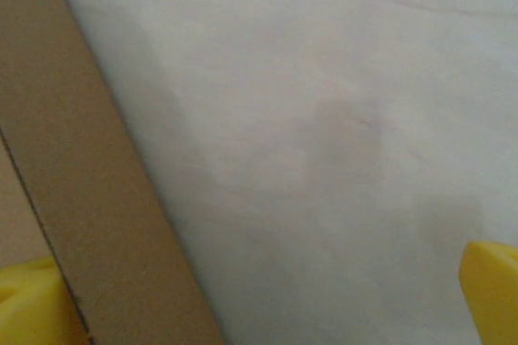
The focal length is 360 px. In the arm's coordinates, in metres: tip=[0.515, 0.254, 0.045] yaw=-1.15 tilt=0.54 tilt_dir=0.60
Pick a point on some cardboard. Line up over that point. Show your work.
Cardboard: at (84, 183)
Where the gripper would land: (293, 237)
Error right in the image ≈ -0.049 m
Error up in the image ≈ 0.021 m
Image right, in the arm's axes = (cos(yaw), sin(yaw)) = (cos(-1.15), sin(-1.15)) = (0.408, -0.913)
Image up, in the arm's axes = (-sin(yaw), cos(yaw)) = (0.913, 0.408)
Move = error right × image right + error up × image up = -0.049 × (0.408, -0.913) + 0.021 × (0.913, 0.408) = (-0.001, 0.053) m
Goal = tip + move = (0.515, 0.254) + (-0.001, 0.053) = (0.514, 0.307) m
Length of the move = √((-0.001)² + 0.053²) = 0.053 m
Lined up to begin with (within 0.02 m)? 0.053 ≥ 0.02, so no
